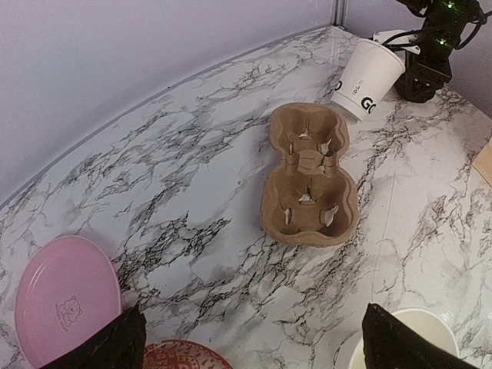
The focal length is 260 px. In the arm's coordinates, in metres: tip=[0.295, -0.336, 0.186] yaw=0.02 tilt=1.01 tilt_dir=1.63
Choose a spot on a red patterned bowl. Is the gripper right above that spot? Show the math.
Red patterned bowl: pixel (173, 354)
Where the gripper would land: (265, 334)
Gap right in the image: about -0.088 m
Gap up in the image: about -0.023 m
Image right, in the arm's axes = (cos(yaw), sin(yaw)) = (cos(0.02), sin(0.02)) = (1.000, 0.020)
Image up, in the arm's axes = (-sin(yaw), cos(yaw)) = (-0.020, 1.000)
Move = gap right * image right + gap up * image up = -0.088 * (1.000, 0.020) + (-0.023) * (-0.020, 1.000) = (-0.088, -0.025) m
Target = tip + move = (0.295, -0.336) + (-0.088, -0.025) = (0.207, -0.361) m
Length of the move = sqrt((-0.088)^2 + (-0.025)^2) = 0.091 m
Lined up (within 0.02 m)? 0.091 >= 0.02, so no
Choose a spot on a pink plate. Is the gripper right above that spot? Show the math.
Pink plate: pixel (69, 296)
Where the gripper would land: (265, 334)
Gap right in the image: about -0.257 m
Gap up in the image: about 0.025 m
Image right, in the arm's axes = (cos(yaw), sin(yaw)) = (cos(0.02), sin(0.02)) = (1.000, 0.020)
Image up, in the arm's axes = (-sin(yaw), cos(yaw)) = (-0.020, 1.000)
Move = gap right * image right + gap up * image up = -0.257 * (1.000, 0.020) + 0.025 * (-0.020, 1.000) = (-0.258, 0.020) m
Target = tip + move = (0.295, -0.336) + (-0.258, 0.020) = (0.037, -0.316) m
Length of the move = sqrt((-0.258)^2 + 0.020^2) = 0.259 m
Lined up (within 0.02 m)? 0.259 >= 0.02, so no
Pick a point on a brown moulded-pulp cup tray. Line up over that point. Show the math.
Brown moulded-pulp cup tray: pixel (310, 194)
Where the gripper would land: (265, 334)
Gap right in the image: about 0.061 m
Gap up in the image: about 0.163 m
Image right, in the arm's axes = (cos(yaw), sin(yaw)) = (cos(0.02), sin(0.02)) = (1.000, 0.020)
Image up, in the arm's axes = (-sin(yaw), cos(yaw)) = (-0.020, 1.000)
Move = gap right * image right + gap up * image up = 0.061 * (1.000, 0.020) + 0.163 * (-0.020, 1.000) = (0.058, 0.164) m
Target = tip + move = (0.295, -0.336) + (0.058, 0.164) = (0.353, -0.172) m
Length of the move = sqrt(0.058^2 + 0.164^2) = 0.174 m
Lined up already (within 0.02 m)? 0.174 >= 0.02, so no
